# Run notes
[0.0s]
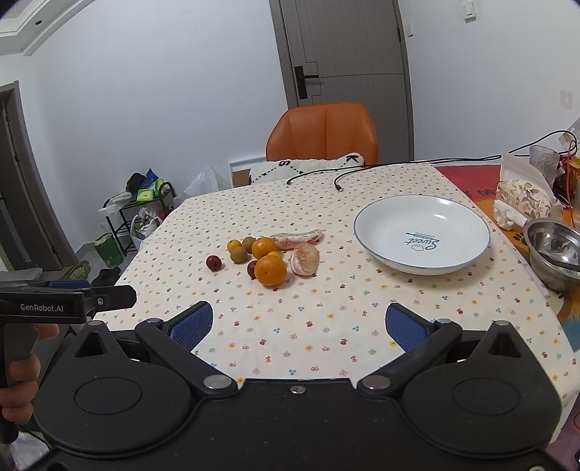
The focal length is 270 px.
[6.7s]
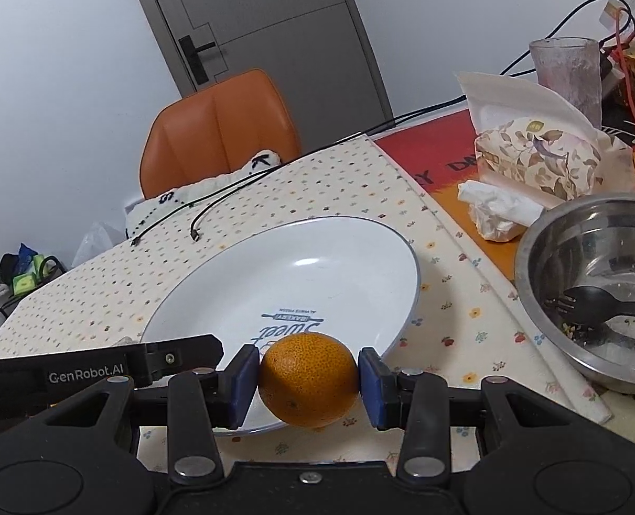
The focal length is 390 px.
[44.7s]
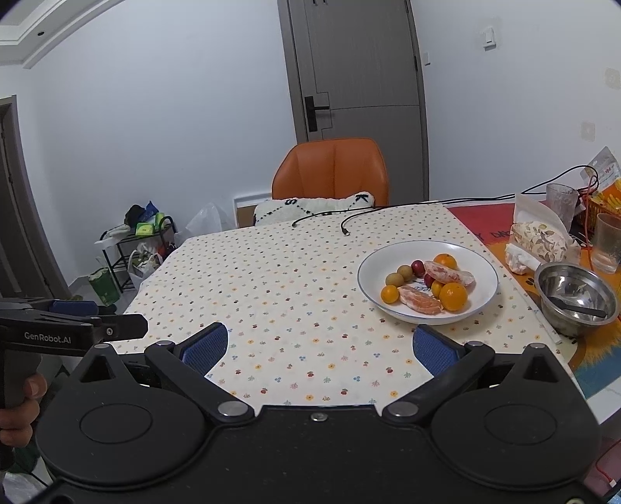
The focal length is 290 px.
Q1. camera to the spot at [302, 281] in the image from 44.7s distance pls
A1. 1.6ft

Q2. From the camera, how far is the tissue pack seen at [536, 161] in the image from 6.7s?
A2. 0.9ft

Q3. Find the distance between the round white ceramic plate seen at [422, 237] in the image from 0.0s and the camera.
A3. 1.3ft

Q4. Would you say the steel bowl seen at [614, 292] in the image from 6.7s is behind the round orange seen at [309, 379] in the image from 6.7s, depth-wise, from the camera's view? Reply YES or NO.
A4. YES

